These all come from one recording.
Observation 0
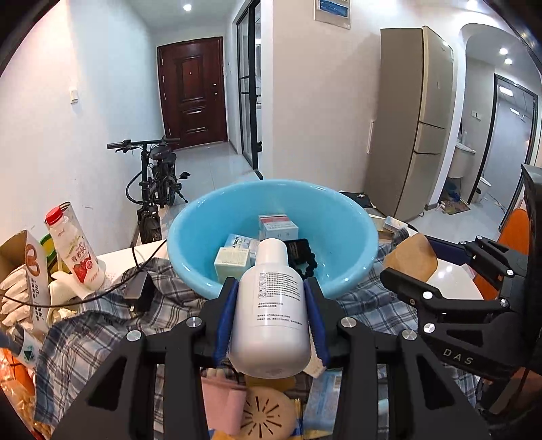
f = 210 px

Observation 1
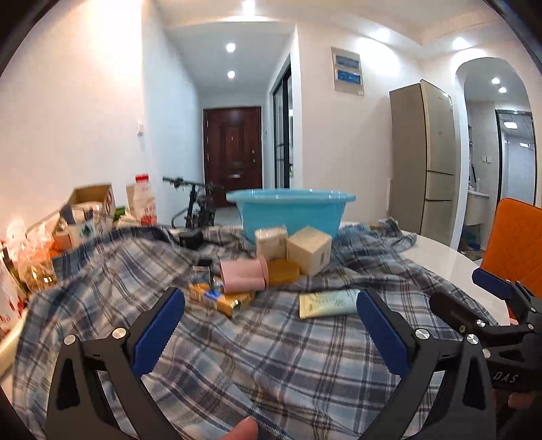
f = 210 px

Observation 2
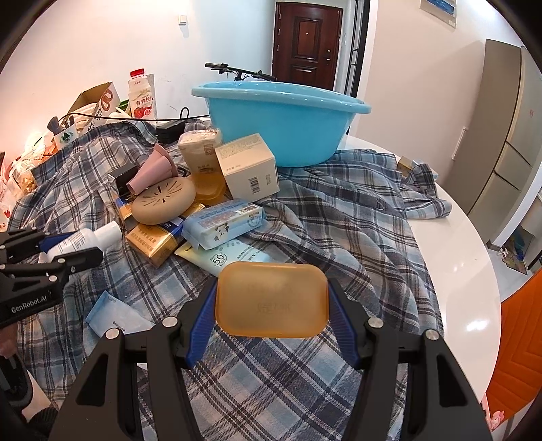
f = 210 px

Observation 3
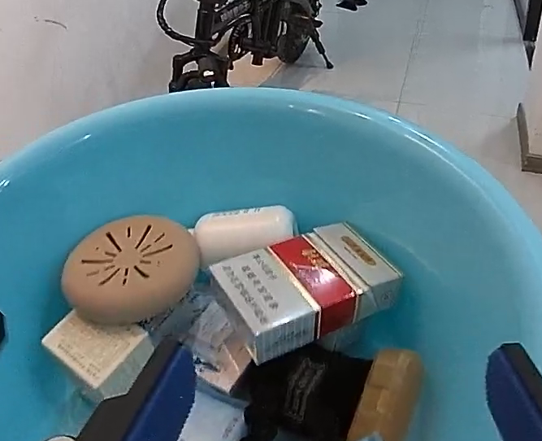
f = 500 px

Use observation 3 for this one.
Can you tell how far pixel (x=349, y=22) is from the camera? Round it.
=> In camera coordinates, pixel (x=349, y=22) has a depth of 229 cm.
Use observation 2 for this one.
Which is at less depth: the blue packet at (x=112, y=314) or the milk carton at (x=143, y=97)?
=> Between the blue packet at (x=112, y=314) and the milk carton at (x=143, y=97), the one more in the foreground is the blue packet.
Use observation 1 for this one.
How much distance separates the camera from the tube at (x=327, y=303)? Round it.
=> Along the camera's viewing axis, the tube at (x=327, y=303) is 26 cm out.
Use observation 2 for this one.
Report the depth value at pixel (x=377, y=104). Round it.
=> Relative to the camera, pixel (x=377, y=104) sits at a depth of 115 cm.
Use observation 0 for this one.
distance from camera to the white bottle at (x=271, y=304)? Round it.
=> Relative to the camera, the white bottle at (x=271, y=304) sits at a depth of 9 cm.
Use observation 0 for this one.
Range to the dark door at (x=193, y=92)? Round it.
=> In camera coordinates, the dark door at (x=193, y=92) has a depth of 296 cm.
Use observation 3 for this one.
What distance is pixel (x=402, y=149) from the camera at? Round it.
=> Measured from the camera, pixel (x=402, y=149) is 25 cm away.
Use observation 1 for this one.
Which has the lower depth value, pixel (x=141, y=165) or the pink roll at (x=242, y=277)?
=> Of pixel (x=141, y=165) and the pink roll at (x=242, y=277), the camera is closer to the pink roll at (x=242, y=277).
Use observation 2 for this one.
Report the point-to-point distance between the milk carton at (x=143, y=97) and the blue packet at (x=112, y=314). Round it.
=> The Euclidean distance from the milk carton at (x=143, y=97) to the blue packet at (x=112, y=314) measures 52 cm.
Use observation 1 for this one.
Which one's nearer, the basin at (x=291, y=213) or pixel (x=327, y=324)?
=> Of the two, the basin at (x=291, y=213) and pixel (x=327, y=324), the one nearest the camera is pixel (x=327, y=324).
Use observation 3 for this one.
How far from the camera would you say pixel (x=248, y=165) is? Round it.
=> Pixel (x=248, y=165) lies at roughly 30 cm from the camera.
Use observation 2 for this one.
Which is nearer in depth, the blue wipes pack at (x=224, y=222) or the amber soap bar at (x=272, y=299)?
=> Between the amber soap bar at (x=272, y=299) and the blue wipes pack at (x=224, y=222), the nearer to the camera turns out to be the amber soap bar.
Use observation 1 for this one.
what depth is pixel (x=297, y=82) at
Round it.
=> The estimated depth of pixel (x=297, y=82) from the camera is 149 cm.
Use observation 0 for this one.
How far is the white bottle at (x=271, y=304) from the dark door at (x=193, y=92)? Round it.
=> The white bottle at (x=271, y=304) and the dark door at (x=193, y=92) are 404 cm apart.
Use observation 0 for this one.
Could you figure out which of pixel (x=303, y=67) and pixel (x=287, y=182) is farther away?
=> Of pixel (x=303, y=67) and pixel (x=287, y=182), the more distant from the viewpoint is pixel (x=303, y=67).
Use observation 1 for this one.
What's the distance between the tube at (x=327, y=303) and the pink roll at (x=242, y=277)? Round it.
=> The distance from the tube at (x=327, y=303) to the pink roll at (x=242, y=277) is 12 cm.
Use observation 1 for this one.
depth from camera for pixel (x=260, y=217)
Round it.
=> Pixel (x=260, y=217) lies at roughly 40 cm from the camera.
